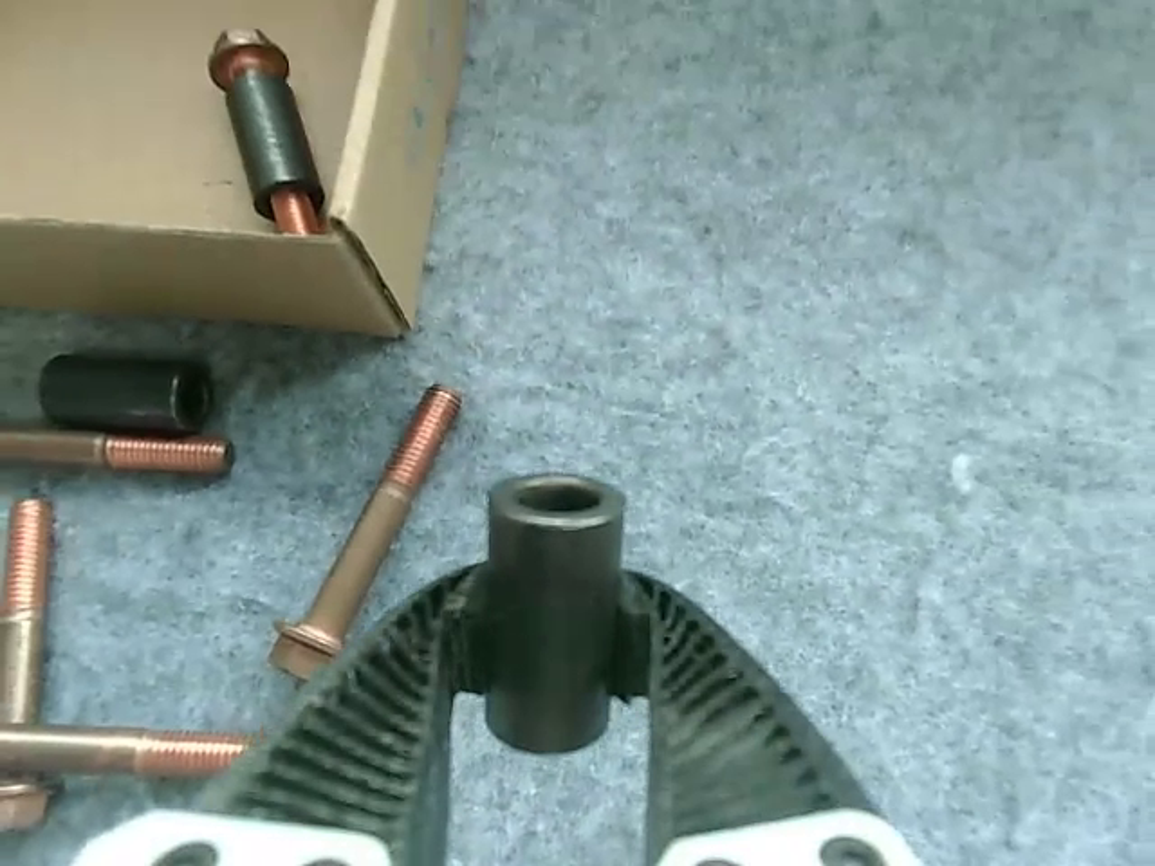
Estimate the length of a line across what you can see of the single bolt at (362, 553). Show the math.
True size ~ 7.3 cm
Opposite edges: (288, 672), (459, 400)
Apparent size = sqrt((459 - 288)**2 + (672 - 400)**2) = 321 px
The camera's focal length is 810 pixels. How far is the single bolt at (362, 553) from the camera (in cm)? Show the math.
Distance = focal length * true size / apparent size = 810 * 7.3 / 321 = 18.4 cm
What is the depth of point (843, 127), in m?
0.23
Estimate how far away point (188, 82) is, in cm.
23.8
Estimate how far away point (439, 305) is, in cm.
21.6
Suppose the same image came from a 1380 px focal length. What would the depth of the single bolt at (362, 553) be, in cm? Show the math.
Distance = focal length * true size / apparent size = 1380 * 7.3 / 321 = 31.4 cm
